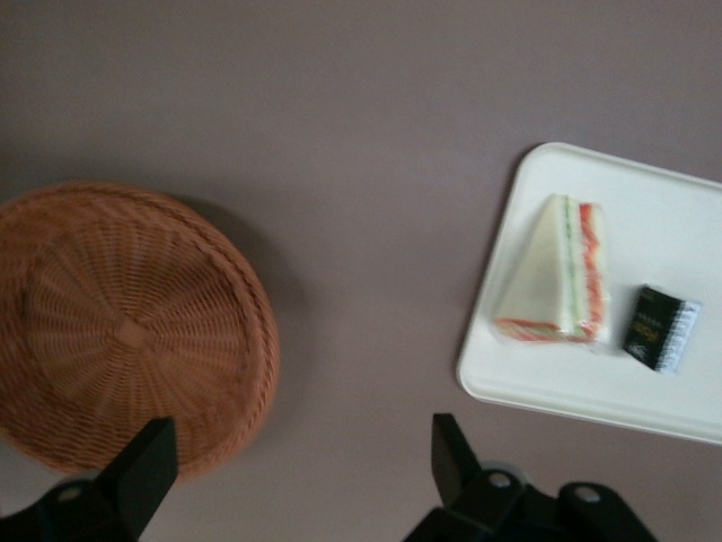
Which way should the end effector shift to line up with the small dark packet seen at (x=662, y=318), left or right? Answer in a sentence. Compared with the jaws, the small dark packet seen at (x=662, y=318) is off to the right.
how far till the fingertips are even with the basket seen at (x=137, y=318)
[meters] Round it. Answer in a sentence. Measured along the approach axis, the fingertips are short of the basket seen at (x=137, y=318) by 0.26 meters.
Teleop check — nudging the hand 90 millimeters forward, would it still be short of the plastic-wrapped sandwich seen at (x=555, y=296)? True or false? True.
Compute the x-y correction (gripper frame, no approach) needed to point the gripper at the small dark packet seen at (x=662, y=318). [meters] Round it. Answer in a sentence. Aligning the claw with the small dark packet seen at (x=662, y=318) in the gripper frame takes 0.30 meters right and 0.03 meters down.
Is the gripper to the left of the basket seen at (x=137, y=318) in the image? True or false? False.
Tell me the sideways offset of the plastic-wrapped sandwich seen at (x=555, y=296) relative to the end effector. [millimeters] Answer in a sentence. The sideways correction needed to align the end effector with the plastic-wrapped sandwich seen at (x=555, y=296) is 172 millimeters right.
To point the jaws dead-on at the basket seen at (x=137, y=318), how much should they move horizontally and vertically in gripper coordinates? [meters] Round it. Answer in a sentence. The sideways and vertical offset from the gripper's axis to the basket seen at (x=137, y=318) is 0.21 meters left and 0.03 meters down.
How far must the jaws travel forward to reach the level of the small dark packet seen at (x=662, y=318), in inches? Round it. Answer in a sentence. For the fingertips to be even with the small dark packet seen at (x=662, y=318), the arm must advance 10 inches.
